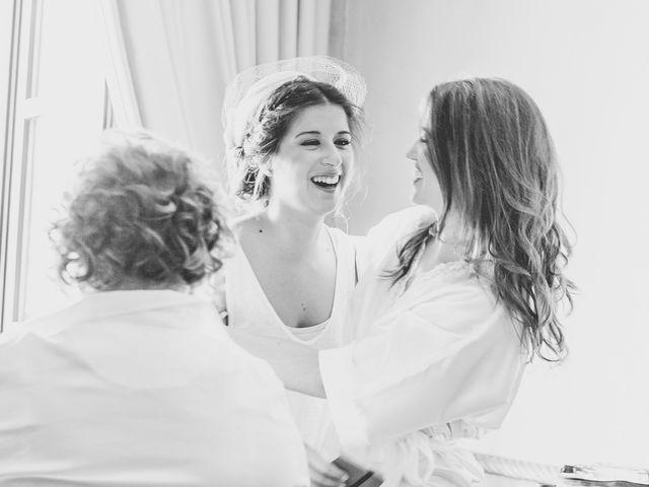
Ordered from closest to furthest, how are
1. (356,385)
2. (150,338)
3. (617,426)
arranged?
(150,338) < (356,385) < (617,426)

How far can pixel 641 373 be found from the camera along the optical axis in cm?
222

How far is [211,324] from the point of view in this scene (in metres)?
1.09

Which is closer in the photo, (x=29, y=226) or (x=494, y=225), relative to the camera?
(x=494, y=225)

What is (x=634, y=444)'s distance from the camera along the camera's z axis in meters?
2.22

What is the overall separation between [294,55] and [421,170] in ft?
4.35

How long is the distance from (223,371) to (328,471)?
0.33 meters

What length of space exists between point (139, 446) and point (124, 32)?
1613mm

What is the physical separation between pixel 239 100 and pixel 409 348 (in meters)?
0.94

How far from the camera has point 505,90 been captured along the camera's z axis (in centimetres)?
157

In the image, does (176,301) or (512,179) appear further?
(512,179)

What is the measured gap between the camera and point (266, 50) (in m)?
2.76

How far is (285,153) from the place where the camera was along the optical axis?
76.0 inches

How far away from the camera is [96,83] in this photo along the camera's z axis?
8.26 feet

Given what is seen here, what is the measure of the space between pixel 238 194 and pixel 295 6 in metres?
1.01

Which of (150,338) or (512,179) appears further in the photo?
(512,179)

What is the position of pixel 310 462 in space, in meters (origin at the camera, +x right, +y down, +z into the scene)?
(-0.02, 0.31, 1.29)

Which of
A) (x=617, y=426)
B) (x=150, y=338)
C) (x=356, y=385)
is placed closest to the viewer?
(x=150, y=338)

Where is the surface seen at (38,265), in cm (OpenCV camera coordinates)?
(-79, 6, 251)

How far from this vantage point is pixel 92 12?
7.67ft

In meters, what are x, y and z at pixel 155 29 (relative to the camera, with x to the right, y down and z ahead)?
(-0.45, -0.57, 2.41)

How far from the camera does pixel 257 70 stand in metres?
2.29

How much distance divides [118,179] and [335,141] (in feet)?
3.17
